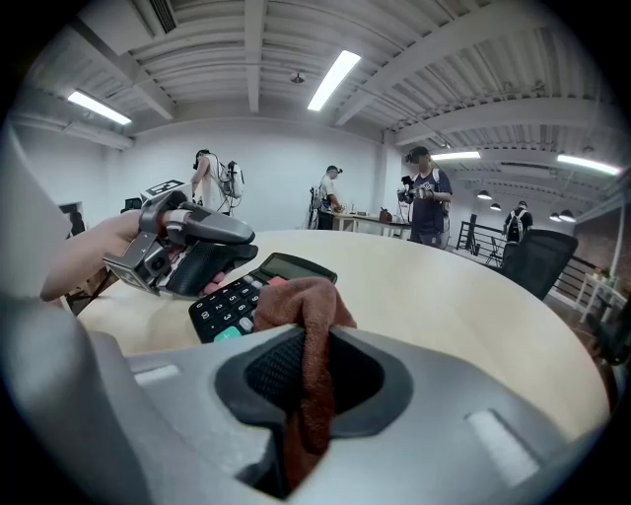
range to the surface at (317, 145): 277.1 centimetres.
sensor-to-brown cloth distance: 9.7 centimetres.
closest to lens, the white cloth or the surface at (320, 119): Can't see any white cloth.
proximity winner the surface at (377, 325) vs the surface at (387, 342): The surface at (387, 342).
